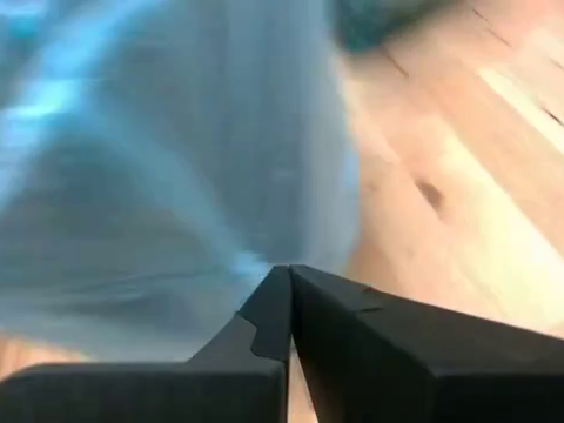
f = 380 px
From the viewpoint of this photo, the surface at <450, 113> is 32 cm away.
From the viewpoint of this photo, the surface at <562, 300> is 23 cm away.
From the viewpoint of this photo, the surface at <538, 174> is 27 cm away.
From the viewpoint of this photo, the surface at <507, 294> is 24 cm away.
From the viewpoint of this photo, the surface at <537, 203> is 26 cm away.
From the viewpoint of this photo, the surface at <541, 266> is 24 cm away.
